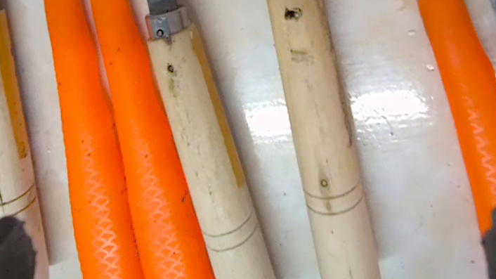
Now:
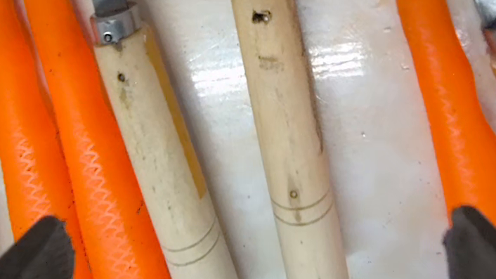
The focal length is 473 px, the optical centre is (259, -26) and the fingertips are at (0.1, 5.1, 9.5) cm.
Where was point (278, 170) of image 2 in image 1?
[309, 159]
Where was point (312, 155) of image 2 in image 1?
[342, 146]
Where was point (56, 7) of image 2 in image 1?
[117, 8]
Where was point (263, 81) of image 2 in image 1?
[294, 73]
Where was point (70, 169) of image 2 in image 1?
[124, 155]
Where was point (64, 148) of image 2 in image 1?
[119, 136]
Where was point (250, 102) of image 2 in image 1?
[284, 94]
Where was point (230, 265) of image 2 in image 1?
[266, 258]
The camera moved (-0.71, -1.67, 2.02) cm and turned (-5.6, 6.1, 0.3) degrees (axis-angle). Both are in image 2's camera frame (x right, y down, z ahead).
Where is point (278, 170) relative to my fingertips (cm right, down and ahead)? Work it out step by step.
In image 1: (309, 159)
Lens distortion: small
With the camera's turn undone = (309, 159) rotated by (5.6, -6.1, -0.3) degrees = (258, 106)
Parallax in y = 106 - 170 = -64 px
Pixels from centre = 106 - (-26) = 132 px
Depth = (focal length × move down - pixels from centre × move ahead) / parallax = (473 × (-1.67) - 132 × 2.02) / (-64) = (-789.91 - 266.64) / (-64) = -1056.55 / (-64) = 16.5 cm
Right of the camera ≈ 0.7 cm
Down from the camera ≈ 6.4 cm
From the fingertips = (right, down, depth) - fingertips = (0.7, 6.4, 16.5) - (0.1, 5.1, 9.5) = (0.6, 1.3, 7.0) cm
Between the fingers? no
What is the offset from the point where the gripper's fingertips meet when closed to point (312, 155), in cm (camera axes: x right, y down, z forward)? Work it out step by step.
In image 1: (342, 146)
Lens distortion: small
With the camera's turn undone = (342, 146) rotated by (5.6, -6.1, -0.3) degrees = (290, 93)
Parallax in y = 93 - 155 = -62 px
Pixels from centre = 93 - (-26) = 119 px
Depth = (focal length × move down - pixels from centre × move ahead) / parallax = (473 × (-1.67) - 119 × 2.02) / (-62) = (-789.91 - 240.38) / (-62) = -1030.29 / (-62) = 16.6 cm
Right of the camera ≈ 1.9 cm
Down from the camera ≈ 5.9 cm
From the fingertips = (right, down, depth) - fingertips = (1.9, 5.9, 16.6) - (0.1, 5.1, 9.5) = (1.8, 0.8, 7.1) cm
Between the fingers? no
